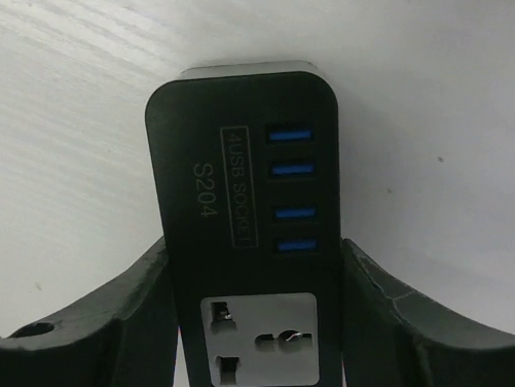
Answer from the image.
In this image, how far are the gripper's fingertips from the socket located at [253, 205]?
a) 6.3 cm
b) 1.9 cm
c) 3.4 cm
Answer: c
